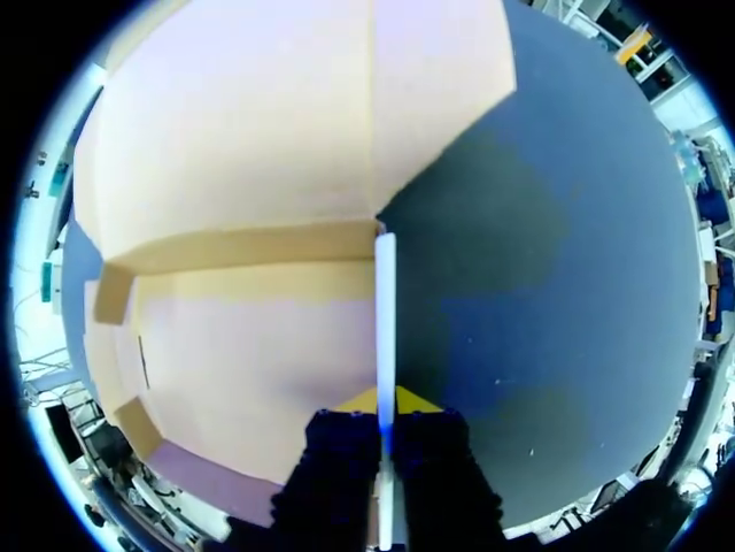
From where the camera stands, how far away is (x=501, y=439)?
10.4cm

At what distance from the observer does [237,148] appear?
0.349 feet

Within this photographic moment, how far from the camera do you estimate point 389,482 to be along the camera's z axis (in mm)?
71

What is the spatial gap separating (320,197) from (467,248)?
0.073m

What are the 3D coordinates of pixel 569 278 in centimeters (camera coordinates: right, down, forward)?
(10.0, -0.9, 10.2)

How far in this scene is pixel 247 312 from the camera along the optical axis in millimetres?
110

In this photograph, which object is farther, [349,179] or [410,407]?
[349,179]

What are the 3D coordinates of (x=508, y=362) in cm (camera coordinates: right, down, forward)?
(6.1, 3.3, 10.4)

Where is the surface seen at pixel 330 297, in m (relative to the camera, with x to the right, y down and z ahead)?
(-0.025, 0.001, 0.110)

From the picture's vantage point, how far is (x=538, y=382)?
104mm

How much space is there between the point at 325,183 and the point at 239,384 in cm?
11.7

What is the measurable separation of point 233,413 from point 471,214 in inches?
6.74

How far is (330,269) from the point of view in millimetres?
110

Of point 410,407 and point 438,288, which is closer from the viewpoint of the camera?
point 410,407

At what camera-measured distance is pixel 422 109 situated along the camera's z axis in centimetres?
10.4

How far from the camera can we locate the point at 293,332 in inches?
4.33

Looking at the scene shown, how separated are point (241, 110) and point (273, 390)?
0.590 feet

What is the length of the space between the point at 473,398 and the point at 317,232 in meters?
0.106

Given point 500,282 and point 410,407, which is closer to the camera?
point 410,407

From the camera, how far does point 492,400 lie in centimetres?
10.4

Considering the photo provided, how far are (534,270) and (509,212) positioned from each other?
0.104ft
